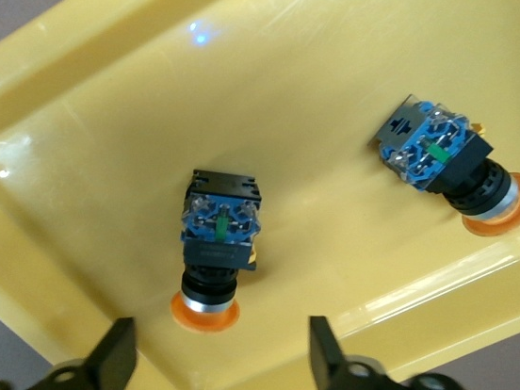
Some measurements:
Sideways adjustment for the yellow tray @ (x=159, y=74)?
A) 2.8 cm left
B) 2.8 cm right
A

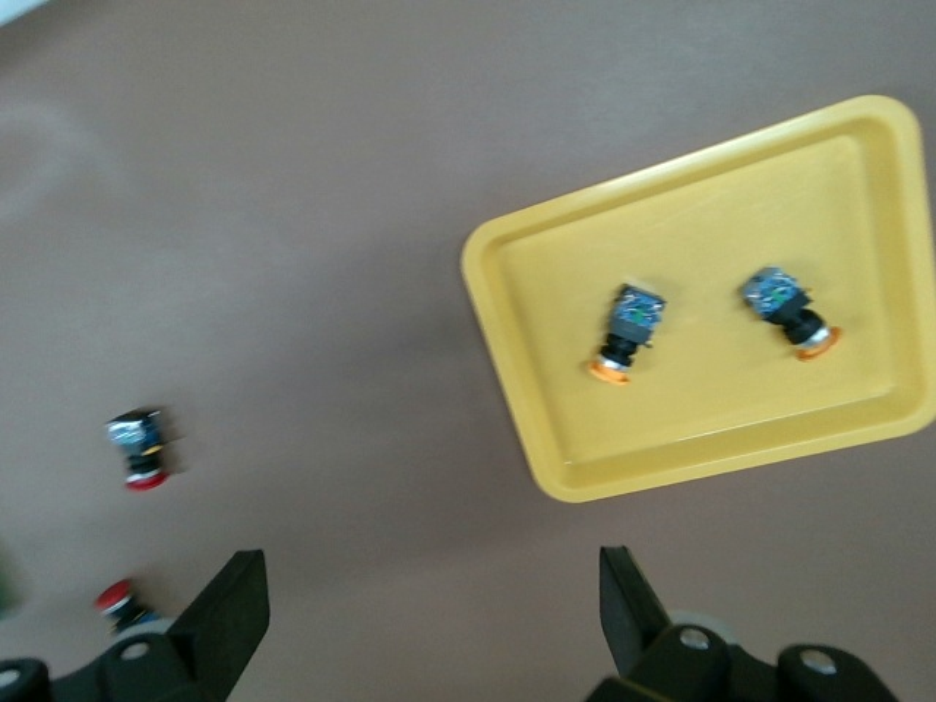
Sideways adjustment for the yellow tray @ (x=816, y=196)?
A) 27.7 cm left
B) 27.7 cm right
B

